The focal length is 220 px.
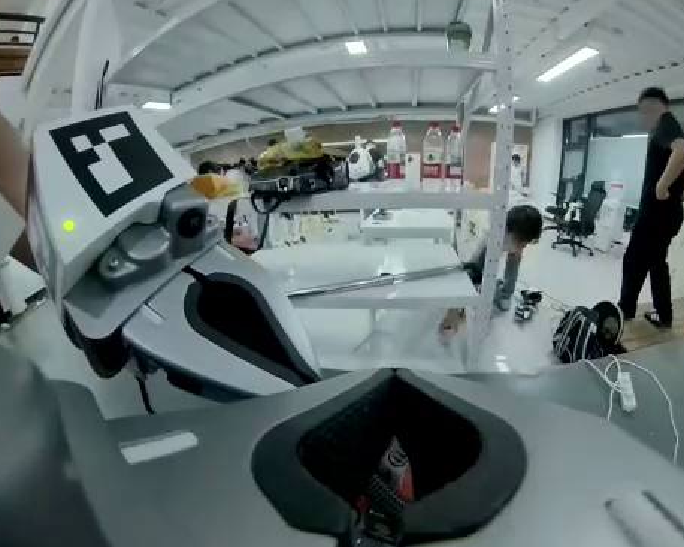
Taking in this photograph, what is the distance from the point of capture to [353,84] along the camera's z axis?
724mm

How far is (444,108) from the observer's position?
913 millimetres

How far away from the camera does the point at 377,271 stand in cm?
99.8

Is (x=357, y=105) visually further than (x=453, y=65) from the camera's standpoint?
Yes

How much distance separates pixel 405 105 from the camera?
97.3 centimetres

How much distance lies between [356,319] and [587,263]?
125.30 inches

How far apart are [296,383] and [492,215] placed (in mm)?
717

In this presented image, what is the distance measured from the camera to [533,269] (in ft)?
6.717

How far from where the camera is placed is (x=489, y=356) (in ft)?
3.986

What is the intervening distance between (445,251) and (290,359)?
1166 mm

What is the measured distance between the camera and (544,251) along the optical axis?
244.6 centimetres

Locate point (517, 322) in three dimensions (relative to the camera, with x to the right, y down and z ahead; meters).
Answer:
(1.330, 0.414, 1.405)

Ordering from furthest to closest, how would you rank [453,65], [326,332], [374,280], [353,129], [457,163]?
[353,129] > [326,332] > [374,280] > [457,163] > [453,65]

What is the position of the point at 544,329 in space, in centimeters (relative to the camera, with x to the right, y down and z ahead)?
(148.2, 47.0, 125.7)

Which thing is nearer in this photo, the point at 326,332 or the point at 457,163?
the point at 457,163

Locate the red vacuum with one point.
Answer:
[393, 464]

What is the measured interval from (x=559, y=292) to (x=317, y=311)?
2282 millimetres

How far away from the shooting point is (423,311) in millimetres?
1476
